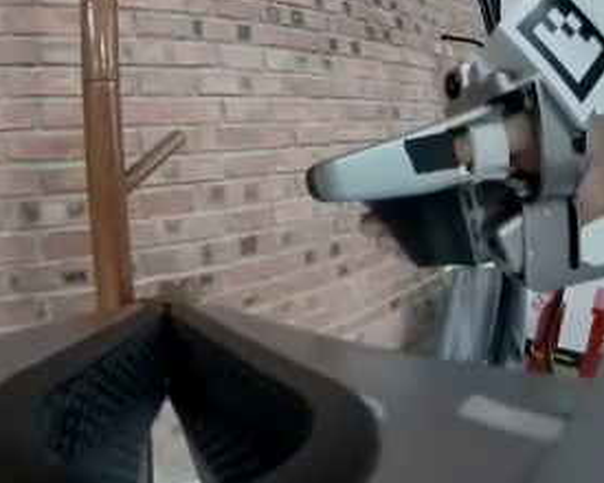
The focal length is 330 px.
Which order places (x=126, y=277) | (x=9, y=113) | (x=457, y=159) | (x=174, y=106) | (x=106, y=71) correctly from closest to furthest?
(x=457, y=159)
(x=106, y=71)
(x=126, y=277)
(x=9, y=113)
(x=174, y=106)

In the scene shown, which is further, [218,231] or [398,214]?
[218,231]

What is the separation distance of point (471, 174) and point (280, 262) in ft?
2.089

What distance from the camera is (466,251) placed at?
0.747ft

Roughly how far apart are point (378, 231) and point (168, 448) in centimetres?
74.3

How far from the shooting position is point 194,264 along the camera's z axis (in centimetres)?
65.3

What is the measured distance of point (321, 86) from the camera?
2.593 feet

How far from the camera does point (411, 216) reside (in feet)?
0.709

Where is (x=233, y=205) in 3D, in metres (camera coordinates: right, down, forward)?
(-0.137, -0.072, 0.684)

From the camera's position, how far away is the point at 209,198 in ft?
2.116

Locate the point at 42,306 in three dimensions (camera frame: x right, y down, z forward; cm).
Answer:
(-43.4, 14.4, 47.6)

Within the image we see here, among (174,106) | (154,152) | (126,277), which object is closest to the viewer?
(126,277)

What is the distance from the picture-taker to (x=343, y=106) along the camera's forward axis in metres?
0.849

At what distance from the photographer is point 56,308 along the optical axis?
0.492m

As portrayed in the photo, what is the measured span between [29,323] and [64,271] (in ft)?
0.398

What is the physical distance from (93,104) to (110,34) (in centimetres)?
6.2

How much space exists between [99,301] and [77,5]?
53.9 centimetres

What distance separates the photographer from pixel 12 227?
412 mm

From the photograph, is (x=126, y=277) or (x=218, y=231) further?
(x=218, y=231)

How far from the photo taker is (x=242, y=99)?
0.650 meters

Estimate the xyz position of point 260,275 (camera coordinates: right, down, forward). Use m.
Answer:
(-0.090, 0.077, 0.766)

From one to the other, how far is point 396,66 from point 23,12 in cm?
102.6

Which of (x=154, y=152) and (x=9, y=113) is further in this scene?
(x=9, y=113)
